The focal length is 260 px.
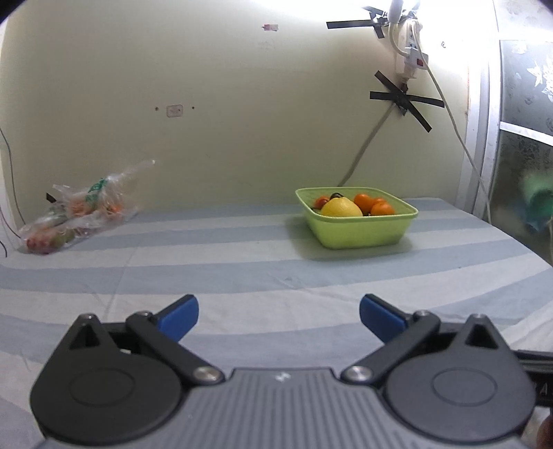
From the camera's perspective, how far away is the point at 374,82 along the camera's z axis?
1.587 feet

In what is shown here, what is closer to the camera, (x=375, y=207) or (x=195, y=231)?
(x=375, y=207)

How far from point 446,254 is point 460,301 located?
0.12 m

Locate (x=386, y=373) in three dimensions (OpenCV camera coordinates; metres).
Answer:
(0.029, 0.037, 0.060)

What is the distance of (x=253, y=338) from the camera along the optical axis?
8.91 inches

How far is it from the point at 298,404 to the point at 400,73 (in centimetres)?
64.1

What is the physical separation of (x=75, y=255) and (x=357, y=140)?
0.63 meters

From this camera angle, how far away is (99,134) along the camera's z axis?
1.408ft

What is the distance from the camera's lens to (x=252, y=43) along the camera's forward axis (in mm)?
413

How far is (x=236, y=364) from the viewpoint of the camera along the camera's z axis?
198mm

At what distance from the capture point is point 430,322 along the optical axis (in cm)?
8.4

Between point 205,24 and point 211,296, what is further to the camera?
point 205,24

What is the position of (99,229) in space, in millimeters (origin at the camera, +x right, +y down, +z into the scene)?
(-378, -16, 434)

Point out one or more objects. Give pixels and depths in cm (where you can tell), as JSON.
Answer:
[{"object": "striped bed sheet", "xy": [241, 269], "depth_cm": 32.8}, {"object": "clear plastic bag", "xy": [78, 215]}, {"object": "big yellow citrus fruit", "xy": [341, 208], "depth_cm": 36.7}, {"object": "green basket", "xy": [359, 225], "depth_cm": 34.1}]

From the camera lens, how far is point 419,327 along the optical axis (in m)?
0.08

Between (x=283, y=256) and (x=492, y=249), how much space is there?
384 millimetres

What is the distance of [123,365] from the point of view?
0.181 feet

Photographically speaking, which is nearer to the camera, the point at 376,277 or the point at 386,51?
the point at 376,277
